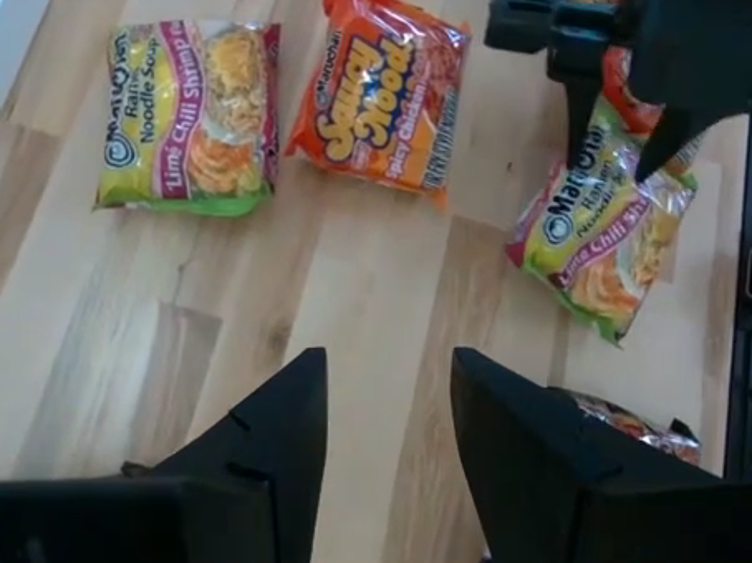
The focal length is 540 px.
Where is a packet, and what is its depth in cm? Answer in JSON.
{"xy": [192, 136], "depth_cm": 32.2}
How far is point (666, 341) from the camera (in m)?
0.392
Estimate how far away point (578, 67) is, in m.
0.279
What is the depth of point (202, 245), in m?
0.347
